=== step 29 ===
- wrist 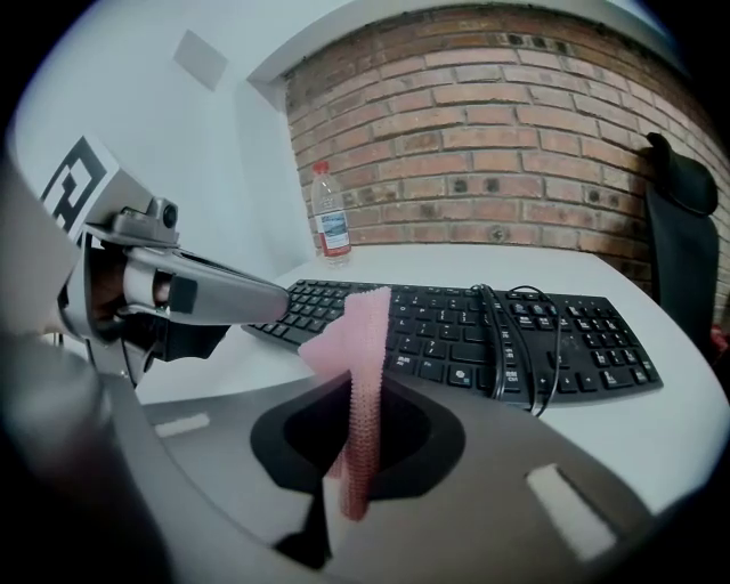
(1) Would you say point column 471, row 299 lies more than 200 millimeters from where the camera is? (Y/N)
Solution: N
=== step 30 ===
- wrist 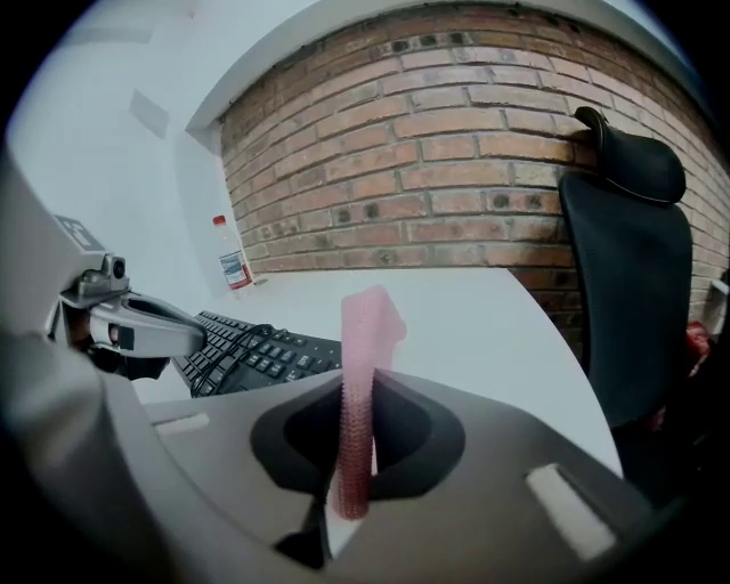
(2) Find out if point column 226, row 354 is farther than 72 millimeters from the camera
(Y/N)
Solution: Y
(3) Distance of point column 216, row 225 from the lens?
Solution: 340 millimeters
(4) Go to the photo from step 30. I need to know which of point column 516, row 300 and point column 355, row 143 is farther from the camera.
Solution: point column 355, row 143
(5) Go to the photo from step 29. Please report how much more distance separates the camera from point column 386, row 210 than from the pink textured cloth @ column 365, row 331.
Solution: 375 millimeters
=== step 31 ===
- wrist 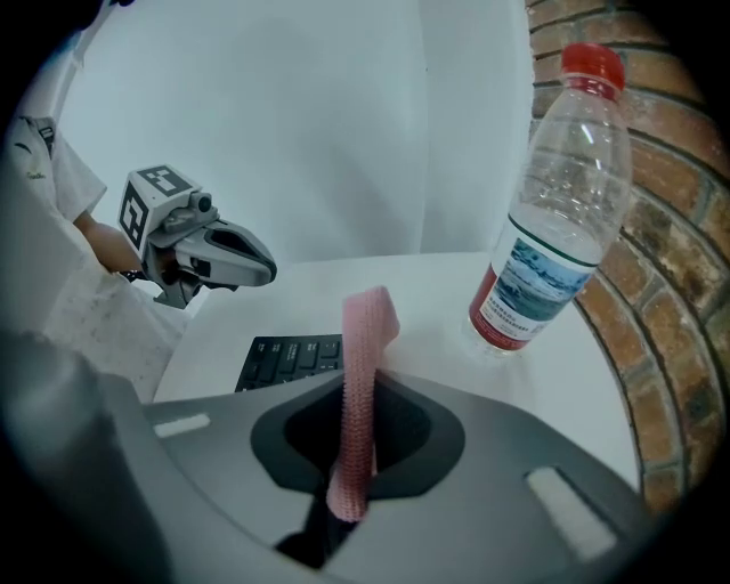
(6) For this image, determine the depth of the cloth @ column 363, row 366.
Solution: 83 millimeters
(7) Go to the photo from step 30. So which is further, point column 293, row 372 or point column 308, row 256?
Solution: point column 308, row 256
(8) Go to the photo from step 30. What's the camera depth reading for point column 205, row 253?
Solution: 512 millimeters
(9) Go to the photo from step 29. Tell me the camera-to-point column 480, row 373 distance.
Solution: 91 millimeters
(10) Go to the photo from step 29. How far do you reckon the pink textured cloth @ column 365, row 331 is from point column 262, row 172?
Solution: 608 millimeters
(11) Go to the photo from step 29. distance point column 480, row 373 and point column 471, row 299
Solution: 86 millimeters
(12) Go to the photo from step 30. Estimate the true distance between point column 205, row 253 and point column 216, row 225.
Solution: 290 millimeters
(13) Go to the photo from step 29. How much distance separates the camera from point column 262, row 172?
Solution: 438 millimeters
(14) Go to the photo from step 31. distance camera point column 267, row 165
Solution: 302 millimeters
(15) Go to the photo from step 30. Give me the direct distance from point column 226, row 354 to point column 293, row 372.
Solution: 111 millimeters
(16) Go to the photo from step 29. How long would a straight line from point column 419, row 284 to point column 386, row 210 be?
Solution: 301 millimeters
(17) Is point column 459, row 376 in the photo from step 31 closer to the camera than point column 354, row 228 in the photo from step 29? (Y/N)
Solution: Y
